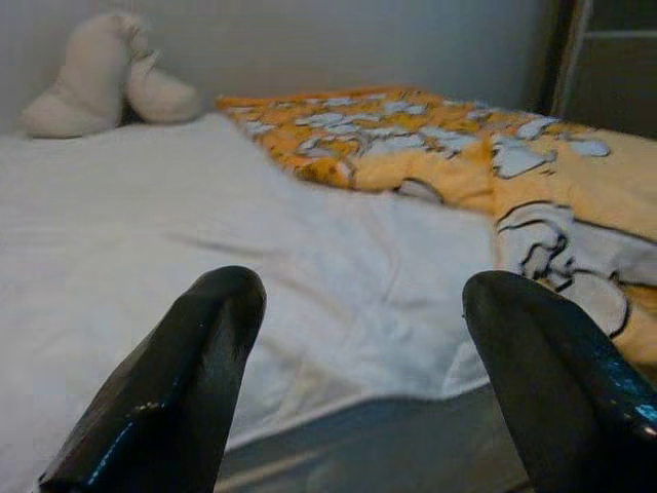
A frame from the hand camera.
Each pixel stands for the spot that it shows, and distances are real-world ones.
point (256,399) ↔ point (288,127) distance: 84.1 cm
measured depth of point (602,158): 78.0 cm
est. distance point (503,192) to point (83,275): 54.2 cm
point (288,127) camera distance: 107.2 cm
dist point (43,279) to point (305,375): 32.7 cm
